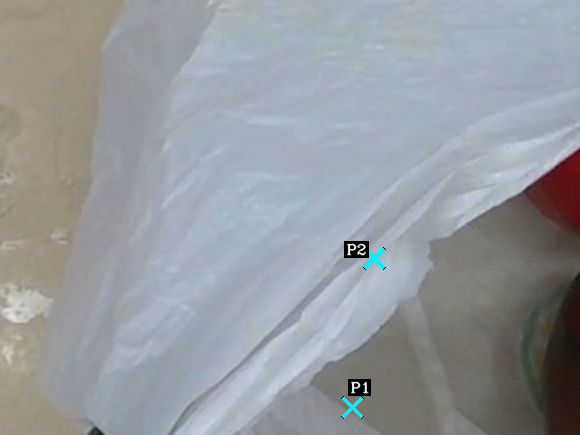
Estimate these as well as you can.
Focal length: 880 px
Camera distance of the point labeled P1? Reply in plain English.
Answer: The point labeled P1 sits about 344 millimetres away.
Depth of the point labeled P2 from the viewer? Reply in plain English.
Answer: Somewhere near 129 millimetres.
